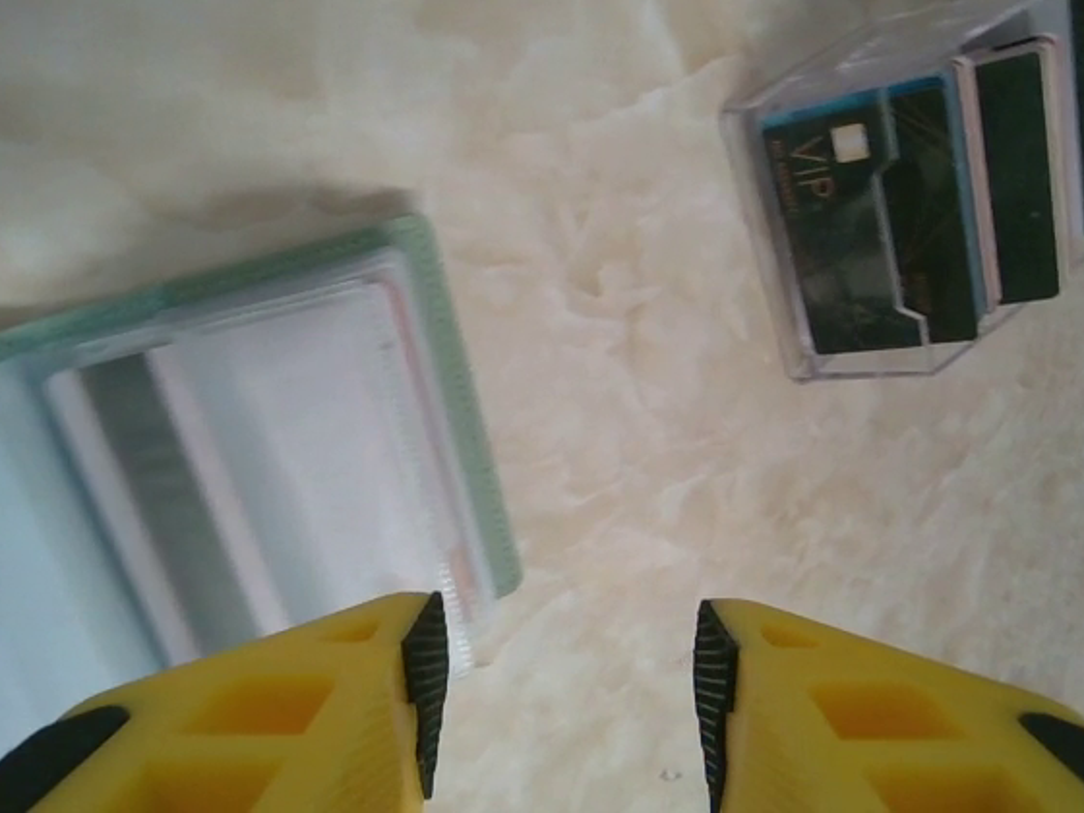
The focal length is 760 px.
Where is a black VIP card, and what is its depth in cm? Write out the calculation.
Pixel: (1011, 82)
Opposite edges: (987, 179), (1052, 171)
Size in pixels = √((1052 - 987)² + (179 - 171)²) = 65 px
Real size ≈ 2.0 cm
Distance = focal length × real size / size in pixels = 760 × 2.0 / 65 = 23.4 cm
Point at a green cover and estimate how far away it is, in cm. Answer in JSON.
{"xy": [409, 233], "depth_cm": 18.4}
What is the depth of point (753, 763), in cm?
6.9
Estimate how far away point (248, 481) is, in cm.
15.5
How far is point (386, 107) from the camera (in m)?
0.176
